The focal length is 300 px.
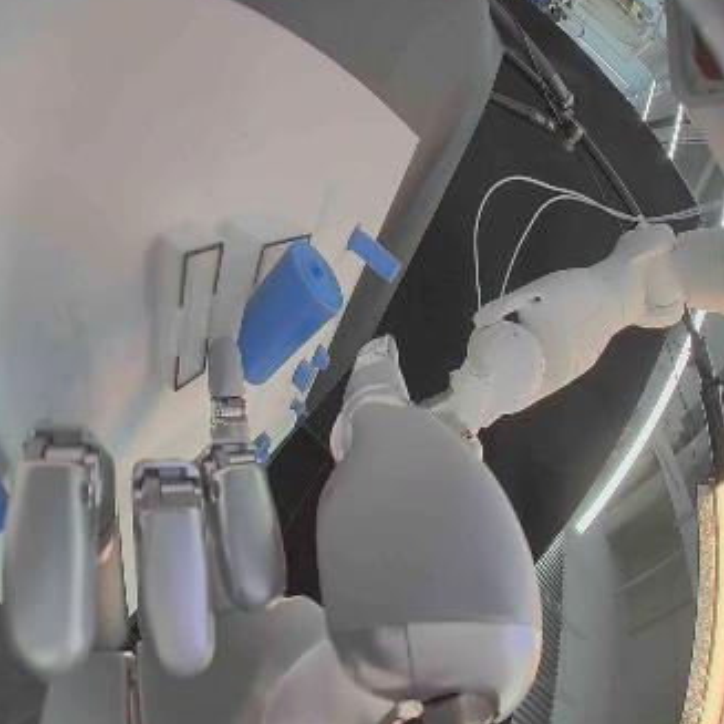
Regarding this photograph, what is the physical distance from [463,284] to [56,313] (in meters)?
0.776

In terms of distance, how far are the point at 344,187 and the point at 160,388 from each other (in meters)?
0.152

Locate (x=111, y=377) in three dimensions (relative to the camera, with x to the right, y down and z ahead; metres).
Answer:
(-0.092, 0.001, 0.086)

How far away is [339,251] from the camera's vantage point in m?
0.250

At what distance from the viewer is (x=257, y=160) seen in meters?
0.110

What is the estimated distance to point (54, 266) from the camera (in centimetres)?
5.0

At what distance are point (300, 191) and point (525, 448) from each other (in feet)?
3.265

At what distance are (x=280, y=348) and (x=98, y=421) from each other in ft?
0.275

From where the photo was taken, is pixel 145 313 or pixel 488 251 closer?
pixel 145 313

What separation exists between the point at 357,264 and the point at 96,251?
26.5 centimetres

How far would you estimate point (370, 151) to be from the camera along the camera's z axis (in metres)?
0.205

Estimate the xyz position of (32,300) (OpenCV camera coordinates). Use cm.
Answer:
(-8.2, -1.8, 4.6)

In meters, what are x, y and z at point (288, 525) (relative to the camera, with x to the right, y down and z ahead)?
(-0.231, 0.429, 0.902)

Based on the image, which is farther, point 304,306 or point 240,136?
point 304,306

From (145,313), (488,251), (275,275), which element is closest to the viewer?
(145,313)

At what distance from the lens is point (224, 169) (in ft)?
0.315

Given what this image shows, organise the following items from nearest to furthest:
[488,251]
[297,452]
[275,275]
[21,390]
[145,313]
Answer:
[21,390], [145,313], [275,275], [488,251], [297,452]

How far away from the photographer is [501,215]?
0.657 m

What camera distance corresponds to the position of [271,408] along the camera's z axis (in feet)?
0.980

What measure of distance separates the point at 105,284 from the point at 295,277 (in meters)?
0.072

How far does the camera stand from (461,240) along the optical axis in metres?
0.700

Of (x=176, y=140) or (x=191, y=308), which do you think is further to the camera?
(x=191, y=308)

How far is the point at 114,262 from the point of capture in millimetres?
69
